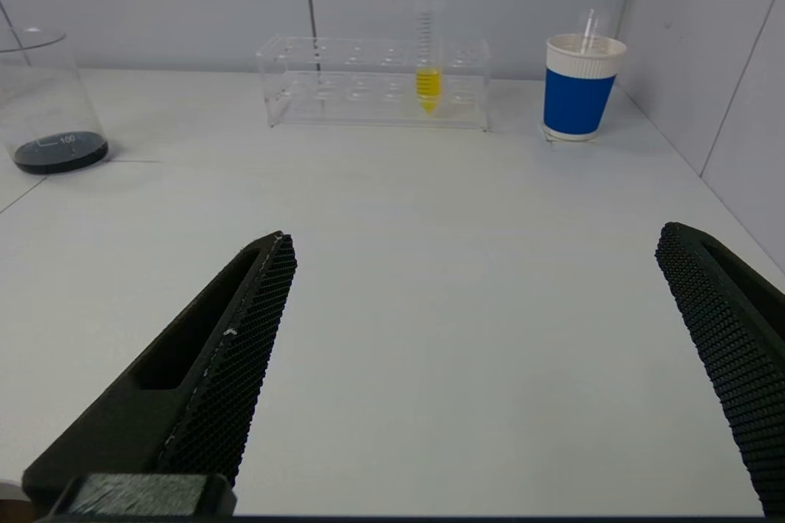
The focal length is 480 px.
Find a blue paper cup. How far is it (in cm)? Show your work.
Position in the image: (581, 72)
Opposite edges: (577, 140), (585, 52)
Size in pixels = sqrt((585 - 577)^2 + (140 - 52)^2) = 88 px
Actual size: about 8.9 cm
Depth = focal length * actual size / size in pixels = 480 * 8.9 / 88 = 48.5 cm
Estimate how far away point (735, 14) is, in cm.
40.1
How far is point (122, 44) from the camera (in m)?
0.644
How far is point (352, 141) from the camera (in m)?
0.489
